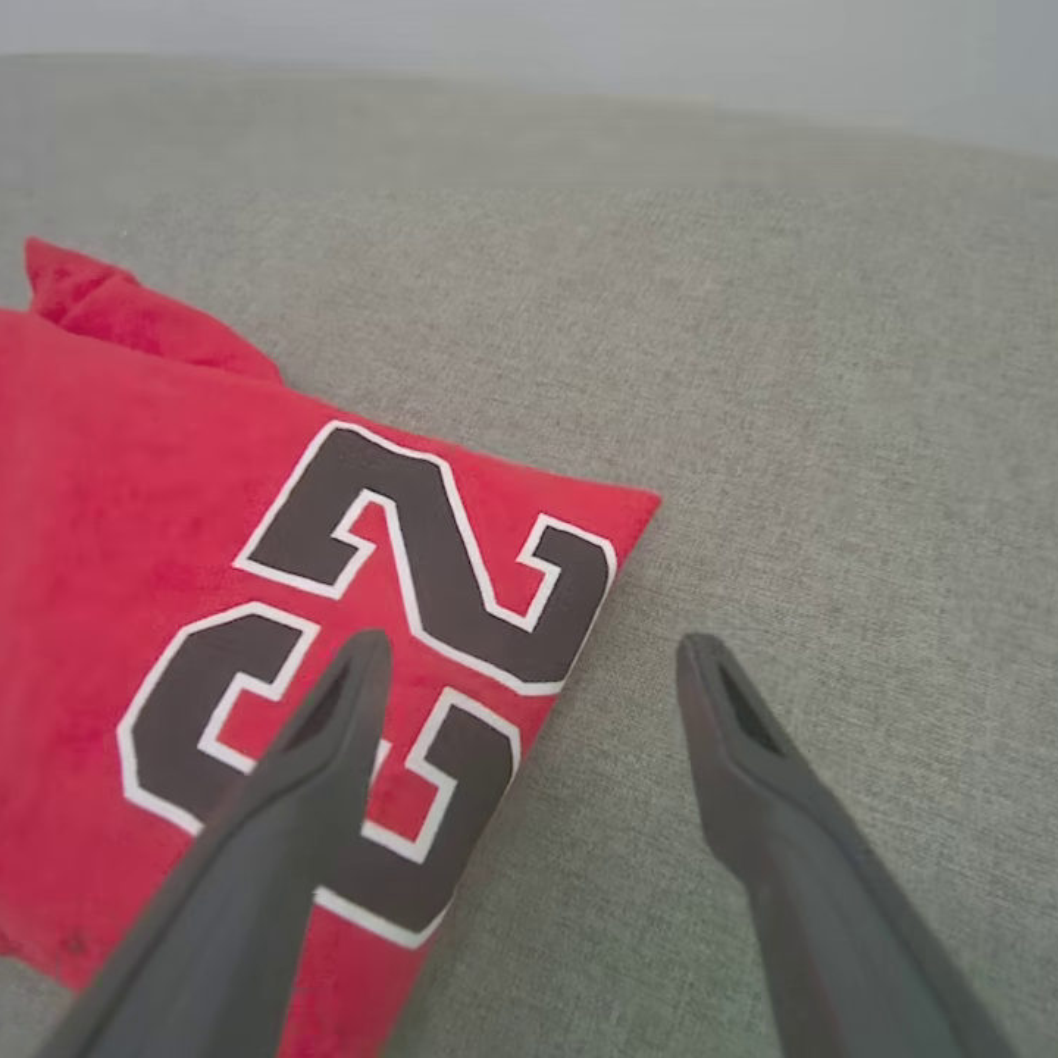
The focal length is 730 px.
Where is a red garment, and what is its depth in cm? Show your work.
Location: (131, 531)
Edge pixels: (28, 962), (276, 374)
Size in pixels = √((276 − 28)² + (962 − 374)²) = 638 px
Actual size ≈ 14.0 cm
Distance from the camera = focal length × actual size / size in pixels = 730 × 14.0 / 638 = 16.0 cm
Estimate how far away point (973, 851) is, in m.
0.149
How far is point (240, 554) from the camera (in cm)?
15.9
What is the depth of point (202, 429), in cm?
17.6
